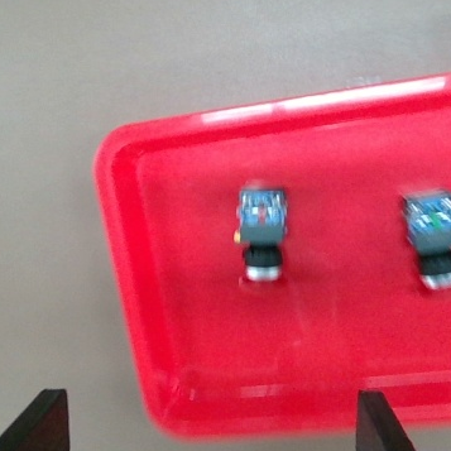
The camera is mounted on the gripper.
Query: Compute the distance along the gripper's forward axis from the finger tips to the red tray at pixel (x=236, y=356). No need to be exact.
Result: 25 cm.
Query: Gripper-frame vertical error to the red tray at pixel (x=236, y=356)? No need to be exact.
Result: 8 cm down.
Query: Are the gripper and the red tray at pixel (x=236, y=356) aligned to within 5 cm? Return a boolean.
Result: false
